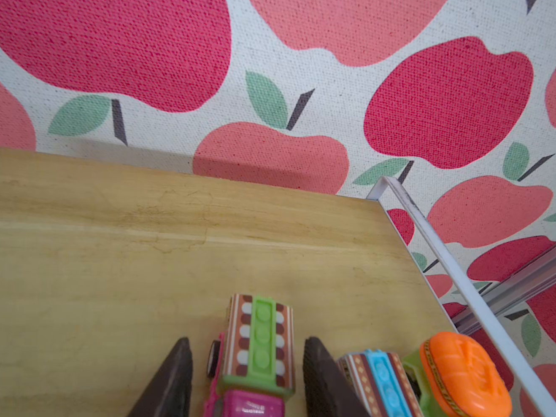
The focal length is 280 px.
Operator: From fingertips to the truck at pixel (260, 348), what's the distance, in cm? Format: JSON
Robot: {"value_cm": 0.6}
